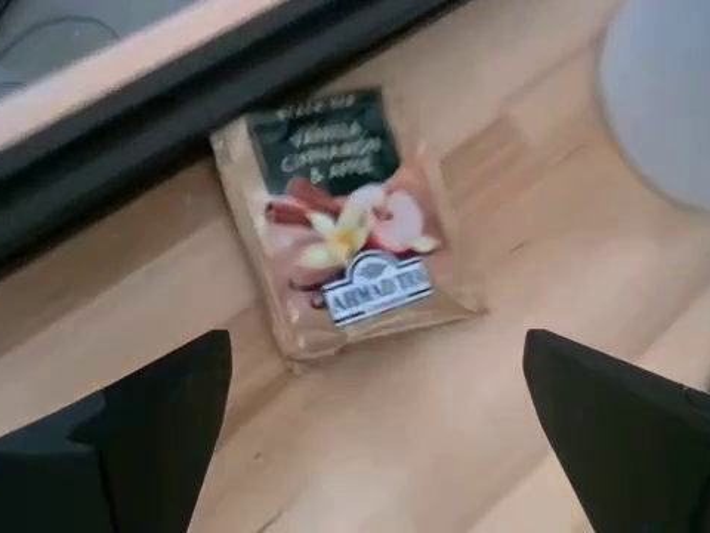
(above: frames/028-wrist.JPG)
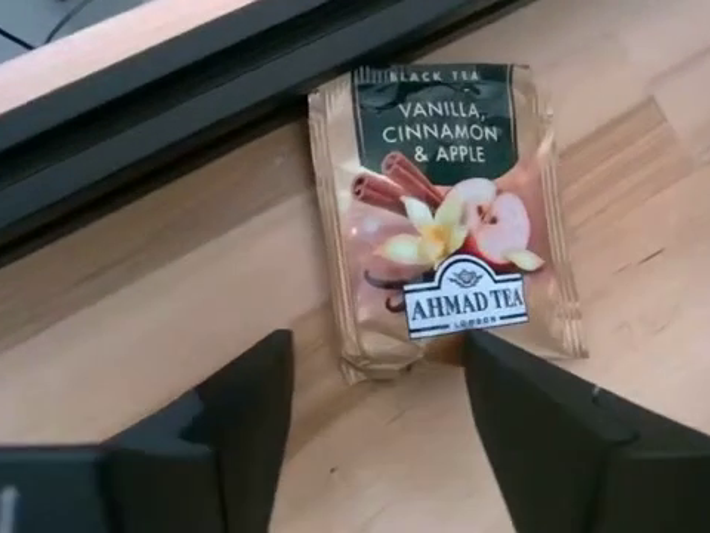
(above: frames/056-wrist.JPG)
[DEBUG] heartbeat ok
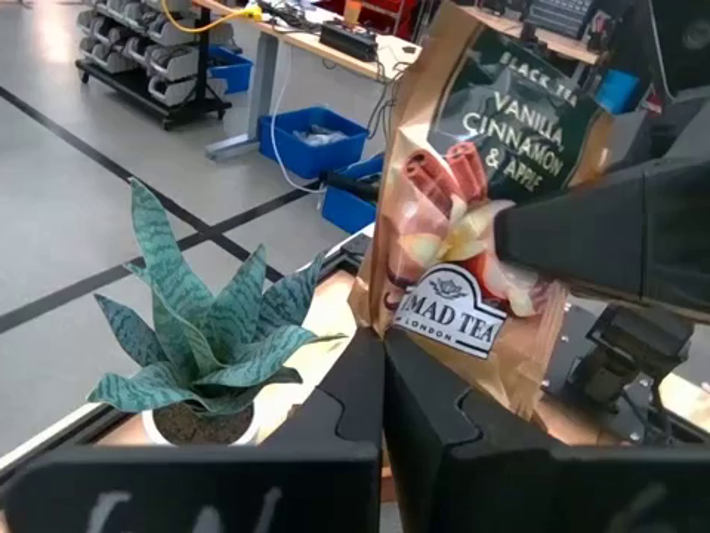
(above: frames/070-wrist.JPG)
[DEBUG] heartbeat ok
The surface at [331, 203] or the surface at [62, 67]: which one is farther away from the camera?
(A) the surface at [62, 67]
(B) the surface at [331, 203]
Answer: (A) the surface at [62, 67]
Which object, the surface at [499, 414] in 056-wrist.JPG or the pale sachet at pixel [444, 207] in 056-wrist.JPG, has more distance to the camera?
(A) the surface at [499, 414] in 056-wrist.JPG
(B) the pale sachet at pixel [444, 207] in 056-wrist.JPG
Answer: (B) the pale sachet at pixel [444, 207] in 056-wrist.JPG
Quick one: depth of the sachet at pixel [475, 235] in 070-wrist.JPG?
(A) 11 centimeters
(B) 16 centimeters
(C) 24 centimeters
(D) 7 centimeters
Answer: (A) 11 centimeters
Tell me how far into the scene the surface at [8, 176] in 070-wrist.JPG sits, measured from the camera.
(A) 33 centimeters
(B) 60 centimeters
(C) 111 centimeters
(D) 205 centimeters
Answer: (D) 205 centimeters
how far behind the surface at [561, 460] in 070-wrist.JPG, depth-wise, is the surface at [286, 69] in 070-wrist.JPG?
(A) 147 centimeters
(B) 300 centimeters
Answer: (B) 300 centimeters
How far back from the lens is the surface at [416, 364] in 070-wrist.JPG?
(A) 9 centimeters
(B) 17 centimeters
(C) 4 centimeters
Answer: (A) 9 centimeters
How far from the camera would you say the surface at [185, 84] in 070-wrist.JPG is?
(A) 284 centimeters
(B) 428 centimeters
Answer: (A) 284 centimeters
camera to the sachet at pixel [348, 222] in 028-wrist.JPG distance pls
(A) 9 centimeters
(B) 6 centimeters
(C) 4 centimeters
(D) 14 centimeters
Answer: (D) 14 centimeters
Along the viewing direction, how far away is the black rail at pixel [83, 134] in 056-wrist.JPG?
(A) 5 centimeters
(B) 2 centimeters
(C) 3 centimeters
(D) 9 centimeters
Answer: (D) 9 centimeters
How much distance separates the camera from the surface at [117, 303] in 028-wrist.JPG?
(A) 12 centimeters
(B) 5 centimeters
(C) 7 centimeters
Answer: (A) 12 centimeters
